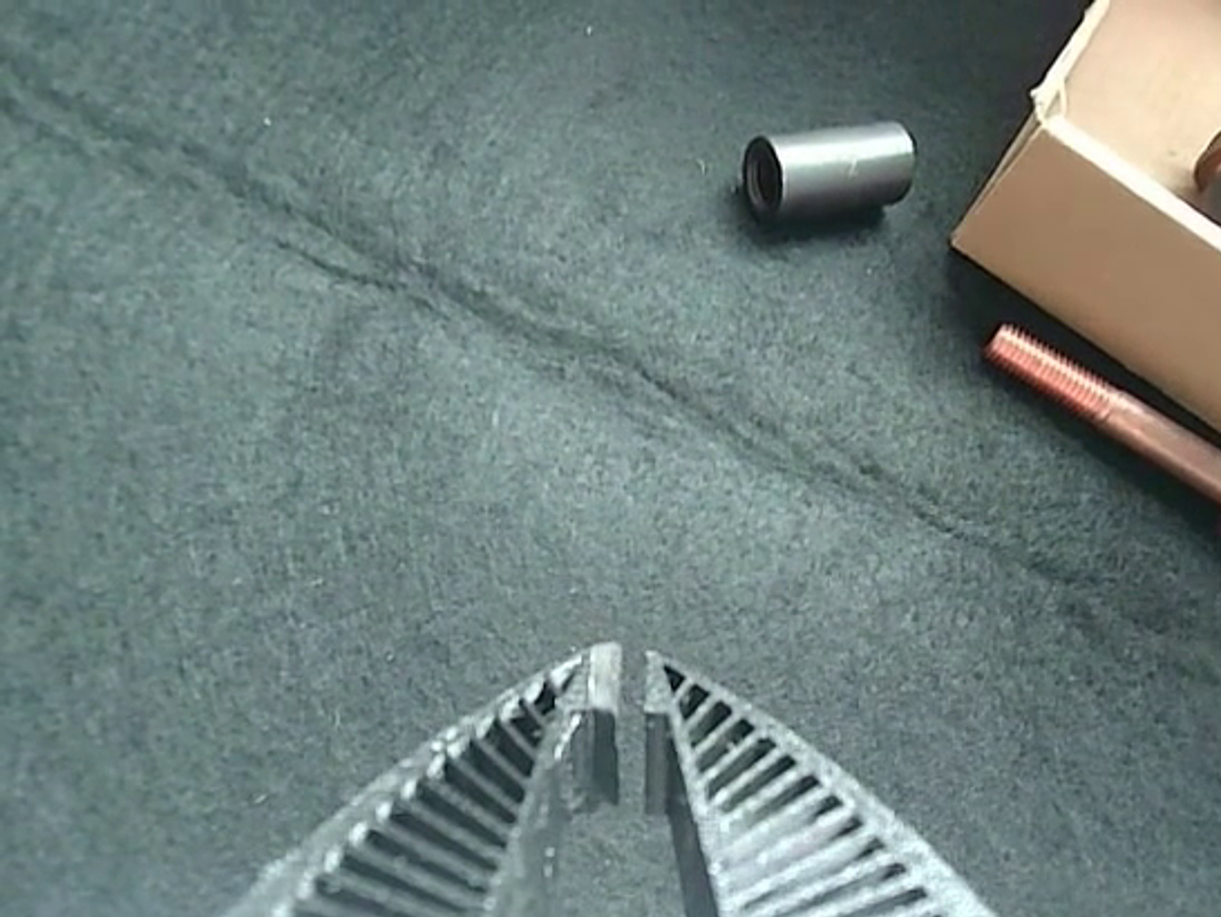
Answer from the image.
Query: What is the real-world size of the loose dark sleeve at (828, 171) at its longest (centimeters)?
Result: 3.8 centimeters
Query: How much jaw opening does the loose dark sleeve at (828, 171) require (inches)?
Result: 0.8 inches
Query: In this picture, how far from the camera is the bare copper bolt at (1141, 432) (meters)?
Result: 0.223 meters
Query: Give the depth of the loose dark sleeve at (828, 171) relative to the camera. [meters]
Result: 0.215 meters
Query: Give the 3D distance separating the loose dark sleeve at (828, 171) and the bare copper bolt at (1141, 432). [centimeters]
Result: 8.9 centimeters
